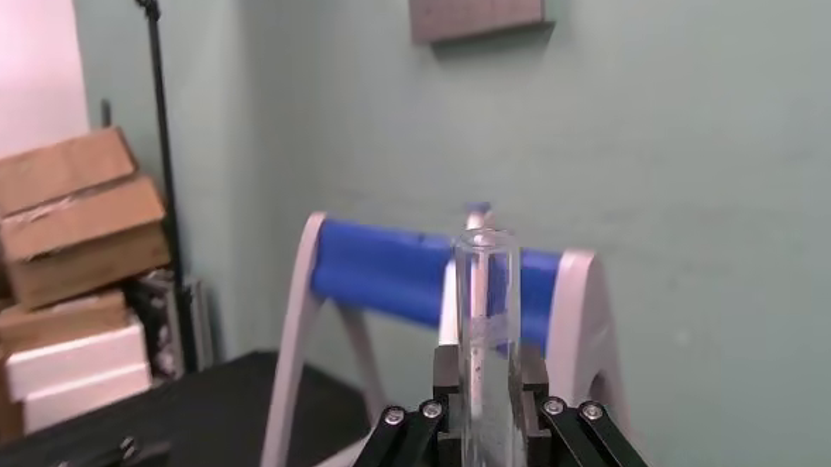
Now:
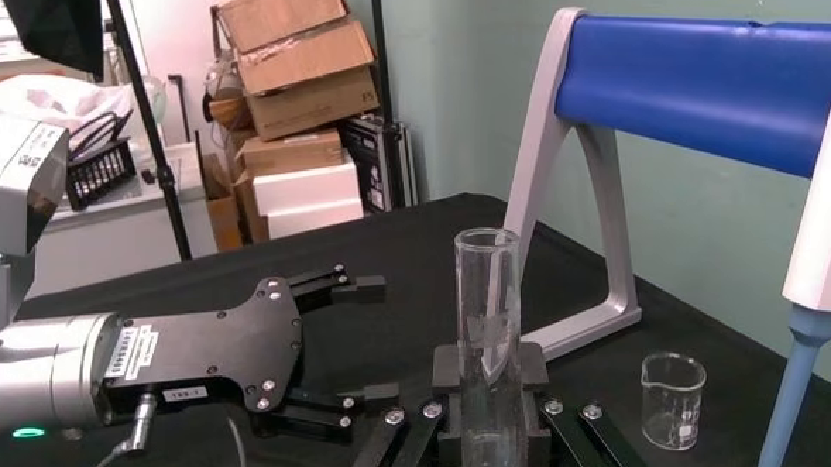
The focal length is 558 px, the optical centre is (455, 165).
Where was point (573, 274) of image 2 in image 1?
[348, 415]
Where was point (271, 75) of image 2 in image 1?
[41, 237]
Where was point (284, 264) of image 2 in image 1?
[55, 453]
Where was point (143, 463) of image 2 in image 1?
out of view
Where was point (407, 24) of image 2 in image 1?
[200, 181]
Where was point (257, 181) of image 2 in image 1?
[14, 359]
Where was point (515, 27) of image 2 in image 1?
[304, 189]
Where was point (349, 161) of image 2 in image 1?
[134, 323]
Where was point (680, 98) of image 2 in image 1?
[386, 282]
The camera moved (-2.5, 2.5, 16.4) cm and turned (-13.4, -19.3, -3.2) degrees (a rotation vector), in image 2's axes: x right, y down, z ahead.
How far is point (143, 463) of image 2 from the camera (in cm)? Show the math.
Same point in image 1: out of view, so can't triangulate
Depth ≈ 37.4 cm
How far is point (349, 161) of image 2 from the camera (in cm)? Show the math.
Same point in image 1: (134, 323)
Lens distortion: small
With the camera's turn undone = (134, 323) rotated by (13.4, 19.3, 3.2) degrees = (353, 167)
Parallax in y = 167 − 161 = 6 px, too small to triangulate
Depth ≈ 178.1 cm
